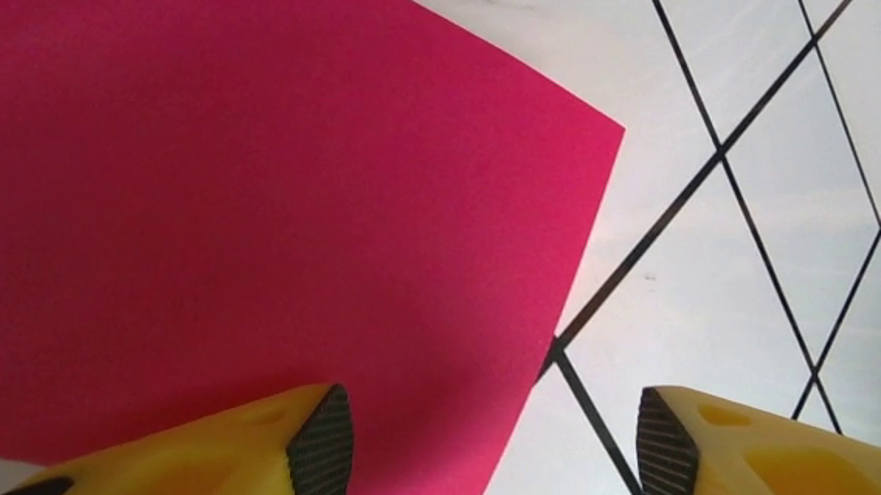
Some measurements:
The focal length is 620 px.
The off-center distance of the pink sheet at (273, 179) from the gripper centerline is 4.1 cm to the left.
The pink sheet lies ahead of the gripper tips, along the gripper axis, by 3.3 cm.
In the tool frame, the up-or-down offset from the tool line to the pink sheet is 2.4 cm up.
